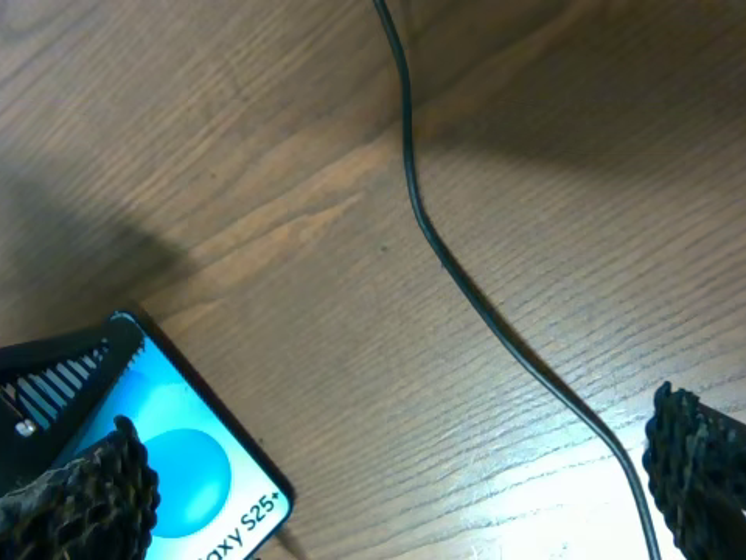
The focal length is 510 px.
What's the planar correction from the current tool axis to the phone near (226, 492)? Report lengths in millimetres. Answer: Move 89 millimetres left and 157 millimetres down.
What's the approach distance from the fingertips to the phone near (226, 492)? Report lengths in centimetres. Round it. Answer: 13 centimetres more.
